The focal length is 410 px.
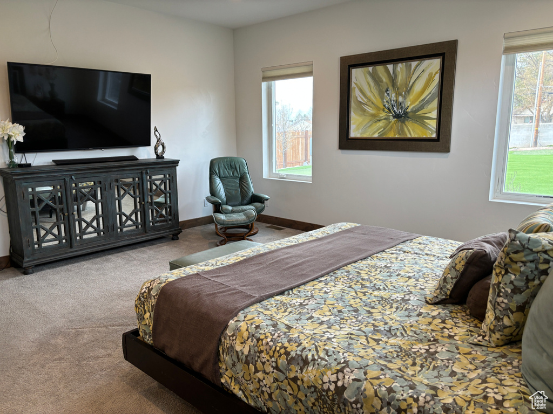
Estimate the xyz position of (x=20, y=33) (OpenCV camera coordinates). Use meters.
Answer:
(-2.50, -1.70, 3.96)

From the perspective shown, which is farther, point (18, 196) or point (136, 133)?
point (136, 133)

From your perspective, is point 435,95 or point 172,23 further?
point 172,23

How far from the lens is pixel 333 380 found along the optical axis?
135cm

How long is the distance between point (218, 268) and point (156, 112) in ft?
11.3

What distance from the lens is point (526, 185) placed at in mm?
3703

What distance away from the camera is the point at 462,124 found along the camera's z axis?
155 inches

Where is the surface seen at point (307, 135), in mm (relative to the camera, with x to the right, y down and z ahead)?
(407, -938, 5316)

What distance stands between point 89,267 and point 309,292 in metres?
2.91

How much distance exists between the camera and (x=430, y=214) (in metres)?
4.26

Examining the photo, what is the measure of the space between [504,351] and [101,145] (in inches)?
171

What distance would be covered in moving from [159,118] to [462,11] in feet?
11.7

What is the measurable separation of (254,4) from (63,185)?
288 centimetres

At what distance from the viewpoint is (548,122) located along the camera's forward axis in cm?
354

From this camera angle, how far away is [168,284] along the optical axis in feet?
6.68

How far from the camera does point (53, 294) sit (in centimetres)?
339

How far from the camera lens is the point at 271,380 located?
4.93 ft

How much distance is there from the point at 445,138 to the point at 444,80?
56 centimetres

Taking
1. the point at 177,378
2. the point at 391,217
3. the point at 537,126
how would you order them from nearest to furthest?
the point at 177,378 < the point at 537,126 < the point at 391,217

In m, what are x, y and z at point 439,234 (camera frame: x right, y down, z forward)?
(1.70, 0.29, 4.23)

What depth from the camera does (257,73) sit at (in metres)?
5.64

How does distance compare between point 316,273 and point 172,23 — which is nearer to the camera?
point 316,273

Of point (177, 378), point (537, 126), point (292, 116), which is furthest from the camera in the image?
point (292, 116)
